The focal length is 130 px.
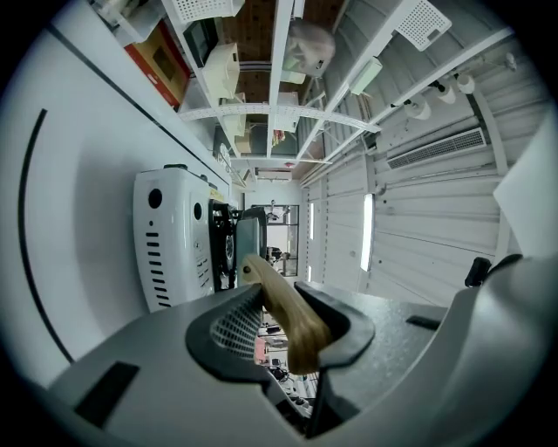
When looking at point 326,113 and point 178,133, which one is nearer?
point 178,133

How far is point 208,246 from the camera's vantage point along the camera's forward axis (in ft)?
0.637

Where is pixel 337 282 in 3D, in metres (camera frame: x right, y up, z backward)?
(1.609, -1.687, -3.213)

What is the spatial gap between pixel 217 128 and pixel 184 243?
2295mm

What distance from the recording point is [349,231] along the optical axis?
286.0cm

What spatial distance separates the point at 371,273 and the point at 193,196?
2.805 metres

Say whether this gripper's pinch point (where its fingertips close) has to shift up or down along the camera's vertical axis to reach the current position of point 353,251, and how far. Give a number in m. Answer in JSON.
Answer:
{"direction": "down", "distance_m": 0.626}

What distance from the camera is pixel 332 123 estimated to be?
1.408 metres

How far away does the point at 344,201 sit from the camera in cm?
302.7

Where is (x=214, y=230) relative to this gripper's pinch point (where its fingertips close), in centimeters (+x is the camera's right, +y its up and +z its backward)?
(-11.9, 3.6, -10.2)

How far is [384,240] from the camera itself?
5.905ft

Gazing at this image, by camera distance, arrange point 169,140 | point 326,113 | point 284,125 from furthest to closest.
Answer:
point 284,125 > point 326,113 > point 169,140

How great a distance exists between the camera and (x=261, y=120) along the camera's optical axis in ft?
5.506

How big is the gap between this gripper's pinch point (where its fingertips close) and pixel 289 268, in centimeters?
472.0

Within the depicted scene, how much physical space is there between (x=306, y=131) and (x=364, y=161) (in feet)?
4.262

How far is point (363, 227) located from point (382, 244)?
23.53 inches

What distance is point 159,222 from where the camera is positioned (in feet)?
0.386

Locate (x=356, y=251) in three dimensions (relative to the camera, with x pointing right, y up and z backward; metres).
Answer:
(1.680, -0.680, -2.576)

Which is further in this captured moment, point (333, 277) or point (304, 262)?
point (304, 262)

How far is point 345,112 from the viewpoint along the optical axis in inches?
45.82

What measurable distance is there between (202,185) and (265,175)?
13.733 feet

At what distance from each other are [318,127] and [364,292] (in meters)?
2.809

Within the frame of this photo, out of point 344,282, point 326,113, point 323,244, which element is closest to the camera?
point 326,113

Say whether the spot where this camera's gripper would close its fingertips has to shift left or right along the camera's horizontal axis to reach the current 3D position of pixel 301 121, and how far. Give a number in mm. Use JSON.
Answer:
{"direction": "right", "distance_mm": 292}

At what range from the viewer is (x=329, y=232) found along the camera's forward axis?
3.858m

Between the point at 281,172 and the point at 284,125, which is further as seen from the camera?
the point at 281,172

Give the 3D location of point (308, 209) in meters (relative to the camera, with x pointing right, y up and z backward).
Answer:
(1.064, 0.416, -4.666)
